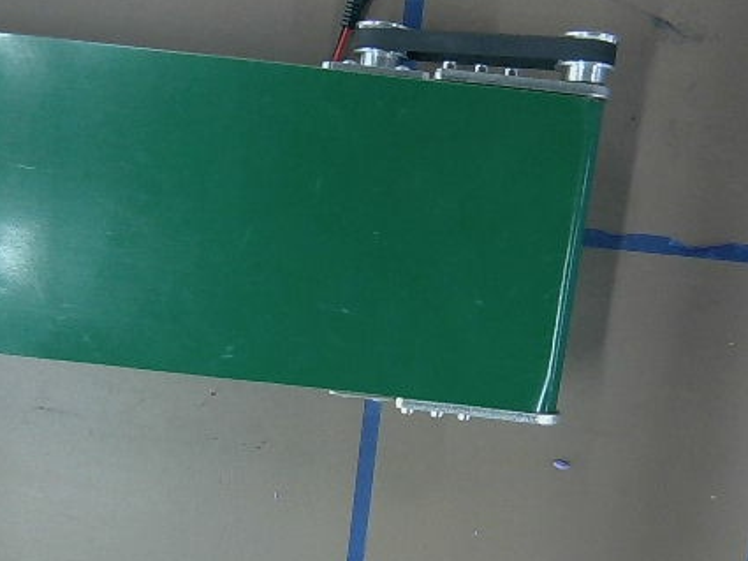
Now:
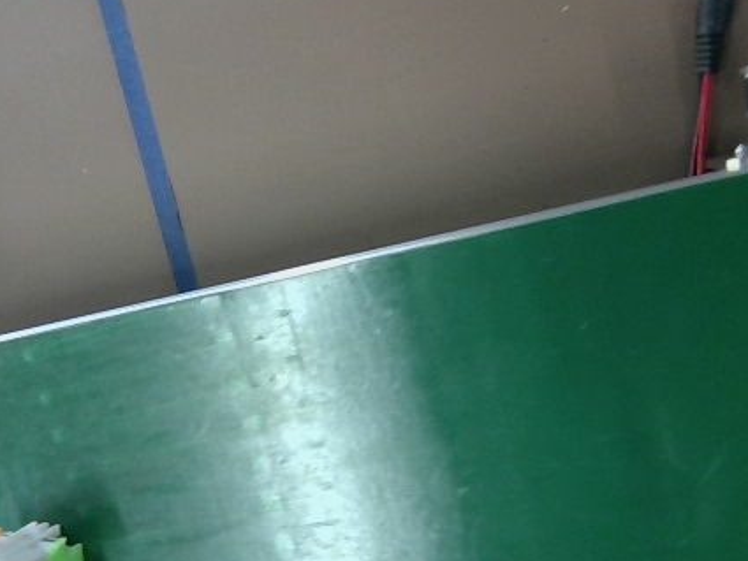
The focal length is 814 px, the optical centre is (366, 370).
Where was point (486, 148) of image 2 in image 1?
[204, 25]
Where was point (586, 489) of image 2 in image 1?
[198, 238]
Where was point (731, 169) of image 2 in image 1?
[324, 66]
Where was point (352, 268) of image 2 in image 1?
[85, 50]
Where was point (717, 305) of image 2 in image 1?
[298, 142]
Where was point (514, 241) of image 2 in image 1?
[193, 67]
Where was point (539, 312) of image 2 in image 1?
[197, 116]
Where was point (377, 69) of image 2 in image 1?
out of view
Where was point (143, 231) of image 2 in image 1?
out of view
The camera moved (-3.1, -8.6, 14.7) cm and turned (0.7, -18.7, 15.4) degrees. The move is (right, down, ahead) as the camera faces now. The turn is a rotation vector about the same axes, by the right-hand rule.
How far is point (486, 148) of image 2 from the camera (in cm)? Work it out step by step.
Match in image 1: (204, 25)
Lens distortion: small
Without the rotation = (204, 25) rotated by (-0.7, 18.7, -15.4) degrees = (387, 65)
Parallax in x = 387 - 486 = -99 px
Pixels from centre = 387 - 366 = 21 px
Depth = (focal length * move right - pixels from centre * move ahead) / parallax = (814 * (-3.1) - 21 * 14.7) / (-99) = (-2523.4 - 308.7) / (-99) = -2832.1 / (-99) = 28.6 cm
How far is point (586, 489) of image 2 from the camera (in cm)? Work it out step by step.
Match in image 1: (198, 238)
Lens distortion: small
Without the rotation = (198, 238) rotated by (-0.7, 18.7, -15.4) degrees = (436, 264)
Parallax in y = 264 - 489 = -225 px
Pixels from centre = 264 - 370 = -106 px
Depth = (focal length * move down - pixels from centre * move ahead) / parallax = (814 * (-8.6) - (-106) * 14.7) / (-225) = (-7000.4 - (-1558.2)) / (-225) = -5442.2 / (-225) = 24.2 cm
